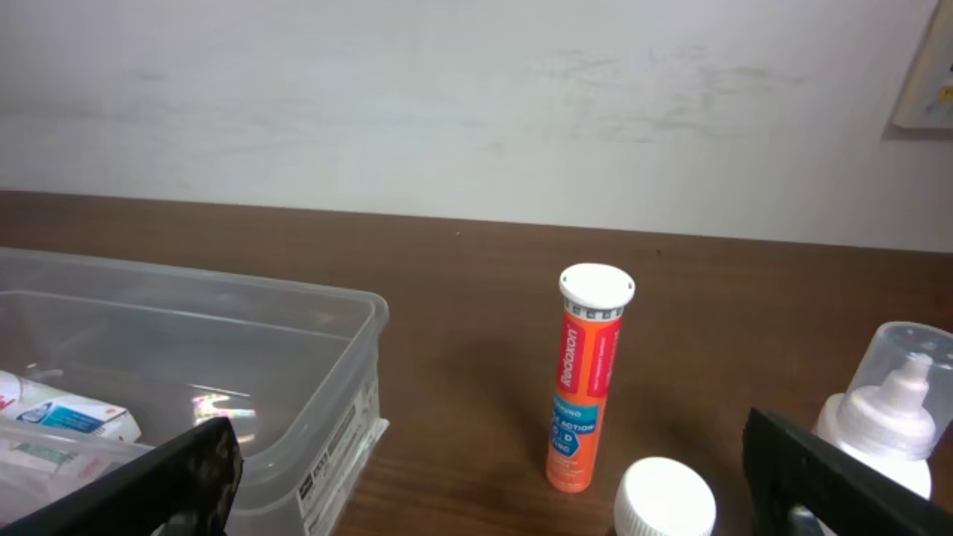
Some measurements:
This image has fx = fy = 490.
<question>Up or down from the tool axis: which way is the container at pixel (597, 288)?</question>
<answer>down</answer>
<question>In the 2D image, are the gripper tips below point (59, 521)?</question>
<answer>no</answer>
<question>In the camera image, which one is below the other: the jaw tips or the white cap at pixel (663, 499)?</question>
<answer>the white cap at pixel (663, 499)</answer>
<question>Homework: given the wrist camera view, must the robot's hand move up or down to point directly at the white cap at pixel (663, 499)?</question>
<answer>down</answer>
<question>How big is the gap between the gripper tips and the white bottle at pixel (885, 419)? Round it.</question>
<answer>7 inches</answer>
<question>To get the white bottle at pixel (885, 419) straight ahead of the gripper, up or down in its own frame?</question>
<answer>down</answer>
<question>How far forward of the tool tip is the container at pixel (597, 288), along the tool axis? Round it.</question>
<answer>5 inches</answer>
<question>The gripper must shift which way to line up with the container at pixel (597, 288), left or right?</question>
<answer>right</answer>
